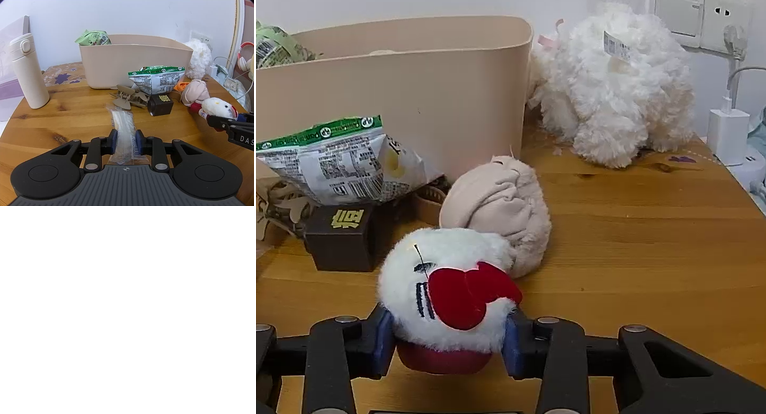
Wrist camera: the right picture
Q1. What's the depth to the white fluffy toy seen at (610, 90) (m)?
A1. 0.316 meters

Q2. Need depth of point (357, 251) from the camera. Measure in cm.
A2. 22.6 centimeters

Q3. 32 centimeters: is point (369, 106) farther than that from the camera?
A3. no

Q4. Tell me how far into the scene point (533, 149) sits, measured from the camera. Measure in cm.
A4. 38.6 centimeters

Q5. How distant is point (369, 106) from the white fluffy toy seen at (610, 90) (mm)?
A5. 194 millimeters

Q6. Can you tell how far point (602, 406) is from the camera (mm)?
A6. 161 millimeters

